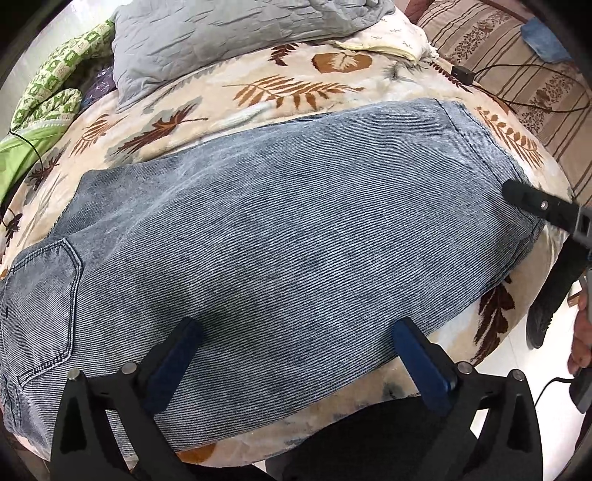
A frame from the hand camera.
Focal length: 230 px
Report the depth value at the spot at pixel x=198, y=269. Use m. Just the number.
0.107
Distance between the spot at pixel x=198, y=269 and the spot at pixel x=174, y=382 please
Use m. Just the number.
0.057
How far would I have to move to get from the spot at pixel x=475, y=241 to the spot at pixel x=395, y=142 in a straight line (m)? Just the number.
0.092
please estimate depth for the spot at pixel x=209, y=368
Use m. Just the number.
0.092
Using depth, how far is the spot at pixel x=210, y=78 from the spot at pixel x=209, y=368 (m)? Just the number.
0.403
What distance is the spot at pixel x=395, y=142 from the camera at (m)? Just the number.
0.145
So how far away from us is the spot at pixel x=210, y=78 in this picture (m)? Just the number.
0.274
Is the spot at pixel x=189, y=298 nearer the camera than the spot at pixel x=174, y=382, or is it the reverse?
spot at pixel x=174, y=382
